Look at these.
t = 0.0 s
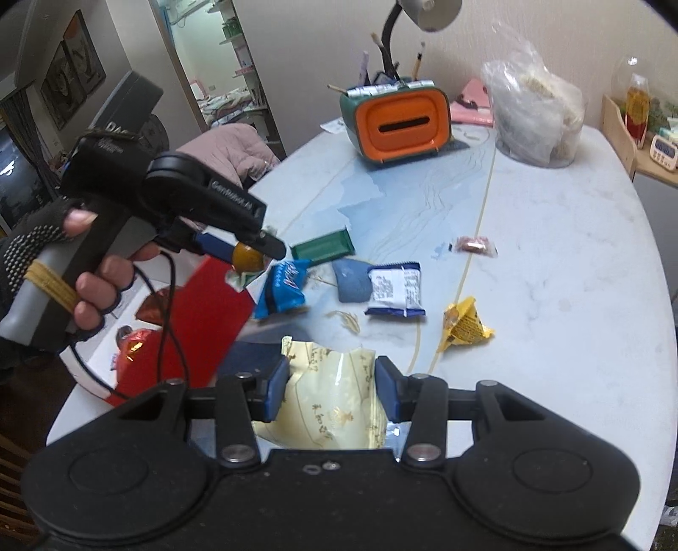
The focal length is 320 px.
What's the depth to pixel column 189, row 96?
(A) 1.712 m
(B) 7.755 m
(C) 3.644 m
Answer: A
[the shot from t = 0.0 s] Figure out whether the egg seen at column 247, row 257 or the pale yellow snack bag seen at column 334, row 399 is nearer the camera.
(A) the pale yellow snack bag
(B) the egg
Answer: A
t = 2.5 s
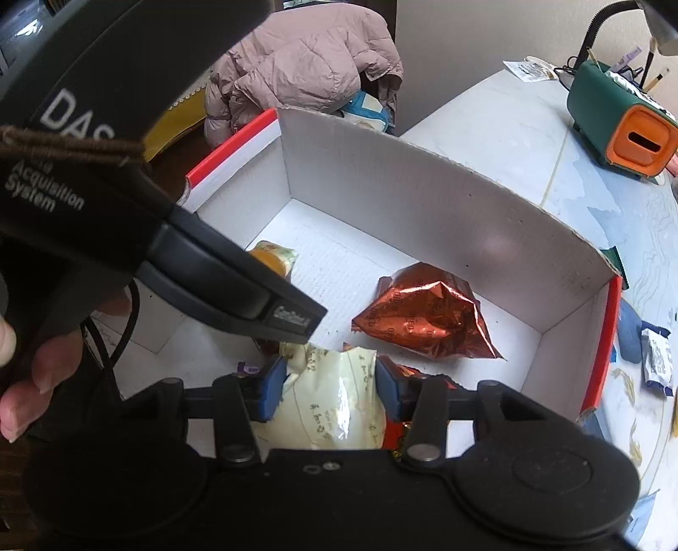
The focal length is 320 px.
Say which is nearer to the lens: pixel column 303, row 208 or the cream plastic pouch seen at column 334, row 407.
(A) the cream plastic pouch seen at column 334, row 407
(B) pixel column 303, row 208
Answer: A
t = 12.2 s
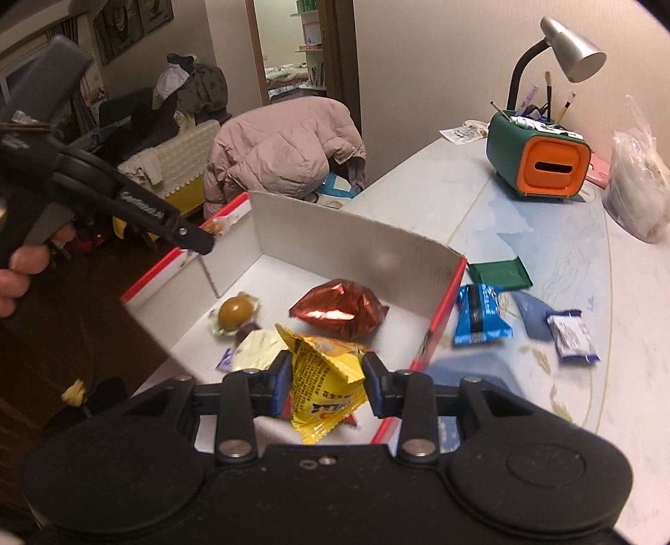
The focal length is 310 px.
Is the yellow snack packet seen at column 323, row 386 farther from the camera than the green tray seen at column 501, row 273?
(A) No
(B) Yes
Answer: A
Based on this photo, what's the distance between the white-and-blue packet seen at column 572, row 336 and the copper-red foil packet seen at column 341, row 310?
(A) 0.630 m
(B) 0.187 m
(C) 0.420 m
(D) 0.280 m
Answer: D
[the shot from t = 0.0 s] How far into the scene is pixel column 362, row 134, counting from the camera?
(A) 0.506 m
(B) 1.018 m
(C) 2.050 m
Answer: A
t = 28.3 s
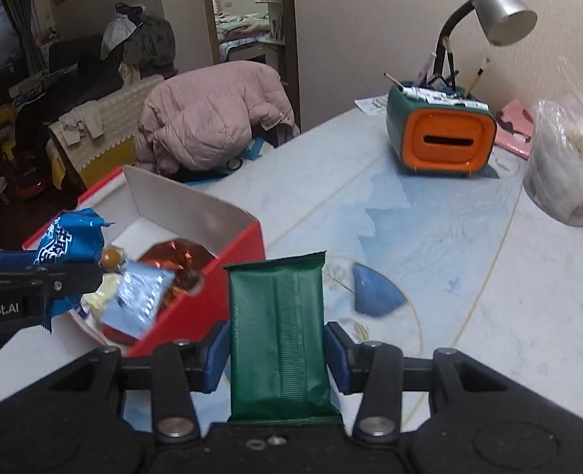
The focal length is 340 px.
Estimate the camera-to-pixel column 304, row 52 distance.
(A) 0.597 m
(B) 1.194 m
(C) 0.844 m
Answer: B
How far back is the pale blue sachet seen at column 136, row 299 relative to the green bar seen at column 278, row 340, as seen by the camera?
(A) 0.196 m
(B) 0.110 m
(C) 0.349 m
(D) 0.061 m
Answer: A
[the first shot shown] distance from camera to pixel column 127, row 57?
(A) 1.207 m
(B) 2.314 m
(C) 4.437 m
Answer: A
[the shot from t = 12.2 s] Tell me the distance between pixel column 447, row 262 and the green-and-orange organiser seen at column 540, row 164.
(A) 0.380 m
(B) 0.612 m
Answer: A
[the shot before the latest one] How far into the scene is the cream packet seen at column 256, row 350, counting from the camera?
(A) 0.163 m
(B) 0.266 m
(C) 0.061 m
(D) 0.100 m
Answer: B
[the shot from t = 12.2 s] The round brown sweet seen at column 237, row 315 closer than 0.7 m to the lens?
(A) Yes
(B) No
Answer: A
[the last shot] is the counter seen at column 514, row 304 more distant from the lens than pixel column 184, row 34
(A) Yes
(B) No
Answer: B
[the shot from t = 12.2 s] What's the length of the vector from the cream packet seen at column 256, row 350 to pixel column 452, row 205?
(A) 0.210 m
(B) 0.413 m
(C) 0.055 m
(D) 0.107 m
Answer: B
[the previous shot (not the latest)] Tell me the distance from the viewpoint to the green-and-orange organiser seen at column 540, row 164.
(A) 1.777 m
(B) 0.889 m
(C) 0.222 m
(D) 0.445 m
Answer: D
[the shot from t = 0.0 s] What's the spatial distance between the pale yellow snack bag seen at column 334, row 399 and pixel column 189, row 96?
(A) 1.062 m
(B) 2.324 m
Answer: B
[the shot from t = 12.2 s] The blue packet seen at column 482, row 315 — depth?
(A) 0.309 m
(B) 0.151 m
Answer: A
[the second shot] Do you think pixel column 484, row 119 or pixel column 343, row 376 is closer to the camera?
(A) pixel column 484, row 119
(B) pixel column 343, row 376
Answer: B
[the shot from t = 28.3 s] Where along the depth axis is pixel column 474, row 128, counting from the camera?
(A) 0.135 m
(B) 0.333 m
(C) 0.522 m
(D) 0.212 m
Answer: C
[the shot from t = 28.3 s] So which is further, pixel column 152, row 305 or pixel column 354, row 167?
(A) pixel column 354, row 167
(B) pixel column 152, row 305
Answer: A
